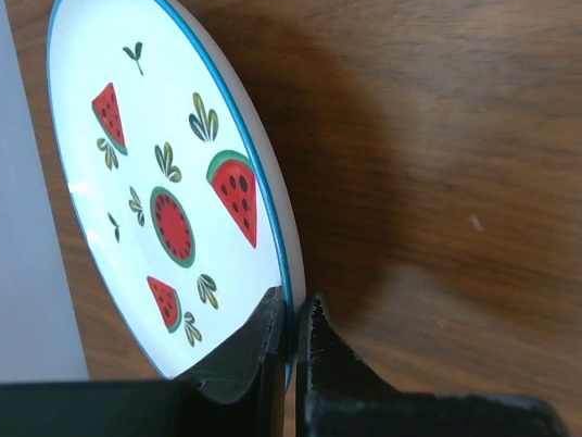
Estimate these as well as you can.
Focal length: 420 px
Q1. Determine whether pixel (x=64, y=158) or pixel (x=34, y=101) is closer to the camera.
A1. pixel (x=64, y=158)

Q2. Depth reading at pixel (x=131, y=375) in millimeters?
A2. 326

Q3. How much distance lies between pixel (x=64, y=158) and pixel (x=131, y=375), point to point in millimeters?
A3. 172

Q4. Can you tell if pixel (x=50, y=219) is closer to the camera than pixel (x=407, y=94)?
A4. No.

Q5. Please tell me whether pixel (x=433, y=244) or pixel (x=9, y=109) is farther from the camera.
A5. pixel (x=9, y=109)

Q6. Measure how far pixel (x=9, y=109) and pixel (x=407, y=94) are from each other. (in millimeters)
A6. 279

